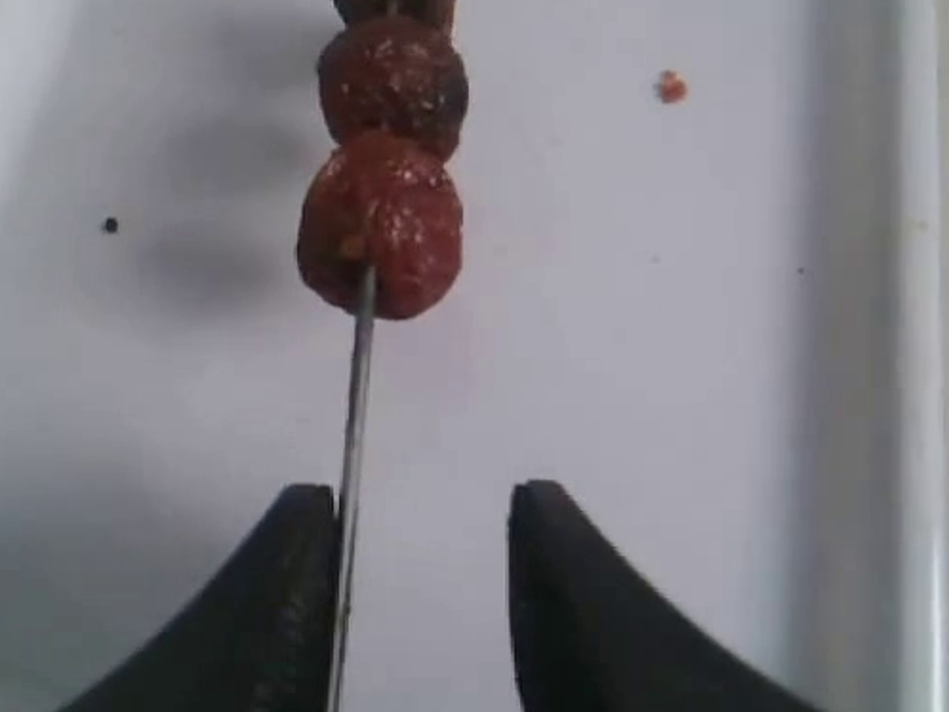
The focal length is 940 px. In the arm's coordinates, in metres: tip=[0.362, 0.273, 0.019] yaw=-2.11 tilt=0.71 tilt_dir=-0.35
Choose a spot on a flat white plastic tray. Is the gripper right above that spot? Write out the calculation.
Flat white plastic tray: pixel (723, 349)
Spot straight below the gripper: (456, 568)
Error right in the picture ≈ 0.047 m
Error up in the picture ≈ 0.037 m
Picture right, in the arm's axes = (cos(yaw), sin(yaw)) = (cos(-2.11), sin(-2.11)) = (-0.513, -0.858)
Picture up, in the arm's axes = (-sin(yaw), cos(yaw)) = (0.858, -0.513)
Move = error right · picture right + error up · picture up = 0.047 · (-0.513, -0.858) + 0.037 · (0.858, -0.513) = (0.008, -0.059) m
Goal = tip + move = (0.362, 0.273) + (0.008, -0.059) = (0.370, 0.214) m
Distance to move = √(0.008² + (-0.059)²) = 0.060 m
Lined up (within 0.02 m)? 0.060 ≥ 0.02, so no
